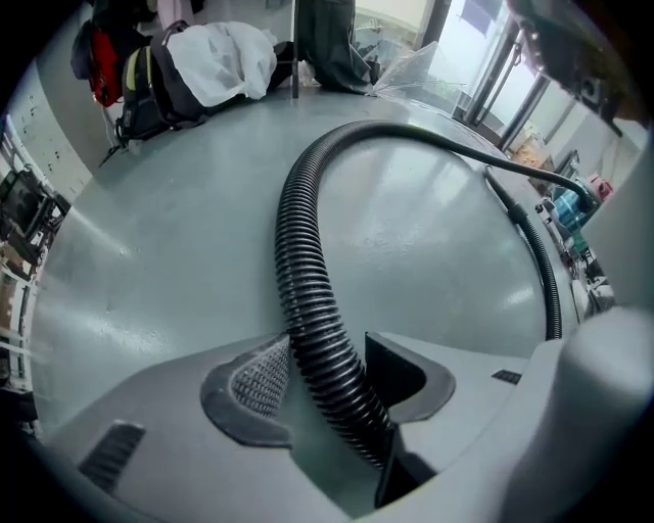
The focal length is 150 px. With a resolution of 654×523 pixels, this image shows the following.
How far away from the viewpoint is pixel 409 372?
6.3 centimetres

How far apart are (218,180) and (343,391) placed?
24.2cm

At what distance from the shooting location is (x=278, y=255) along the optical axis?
4.45 inches

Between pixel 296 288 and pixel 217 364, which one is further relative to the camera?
pixel 296 288

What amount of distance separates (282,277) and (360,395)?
9.9 cm

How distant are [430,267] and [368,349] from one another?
89mm

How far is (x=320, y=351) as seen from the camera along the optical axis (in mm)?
93

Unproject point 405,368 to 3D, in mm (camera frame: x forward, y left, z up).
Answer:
(66, -41, -57)

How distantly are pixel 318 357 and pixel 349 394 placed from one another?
0.033 meters

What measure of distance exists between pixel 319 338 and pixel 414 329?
0.074m

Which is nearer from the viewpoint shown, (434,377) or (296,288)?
(434,377)

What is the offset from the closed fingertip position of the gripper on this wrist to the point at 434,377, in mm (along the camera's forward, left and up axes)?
(-61, -38, 3)

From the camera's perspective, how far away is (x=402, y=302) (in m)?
0.113

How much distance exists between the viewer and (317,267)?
0.366ft

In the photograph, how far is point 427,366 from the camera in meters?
0.057

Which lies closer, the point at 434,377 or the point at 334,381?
the point at 434,377

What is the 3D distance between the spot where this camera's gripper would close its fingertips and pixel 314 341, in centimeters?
2.2

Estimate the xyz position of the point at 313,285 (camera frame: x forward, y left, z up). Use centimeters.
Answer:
(10.6, 1.0, -1.8)

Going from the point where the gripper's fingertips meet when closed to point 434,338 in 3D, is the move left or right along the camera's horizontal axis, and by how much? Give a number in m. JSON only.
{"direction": "right", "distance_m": 0.079}

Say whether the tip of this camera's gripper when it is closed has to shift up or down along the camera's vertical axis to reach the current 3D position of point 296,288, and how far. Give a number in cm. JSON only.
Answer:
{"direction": "up", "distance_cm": 3.3}

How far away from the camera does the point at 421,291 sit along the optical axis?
0.116m

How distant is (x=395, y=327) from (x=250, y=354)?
0.329 feet

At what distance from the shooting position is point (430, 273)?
122mm

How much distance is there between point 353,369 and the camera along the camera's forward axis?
0.296 feet

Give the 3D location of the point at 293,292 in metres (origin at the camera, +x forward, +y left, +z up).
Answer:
(0.104, 0.023, -0.023)
